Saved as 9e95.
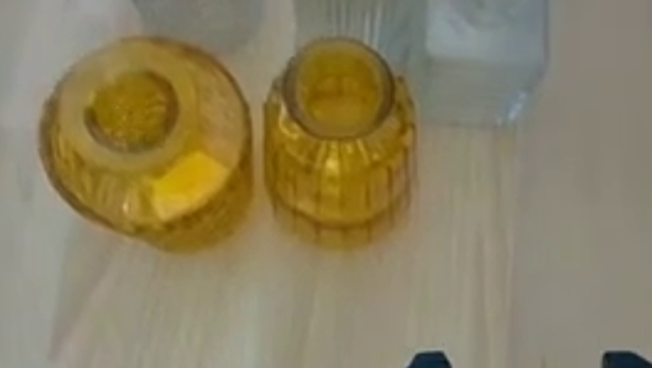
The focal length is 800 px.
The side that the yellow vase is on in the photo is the left.
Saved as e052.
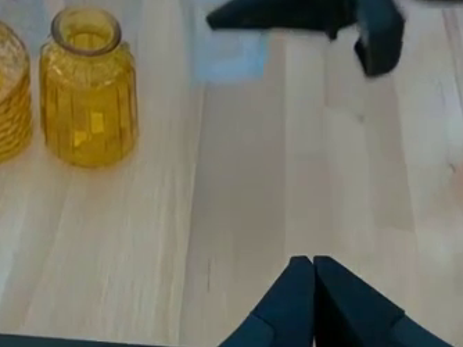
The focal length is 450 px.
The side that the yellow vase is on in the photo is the left.
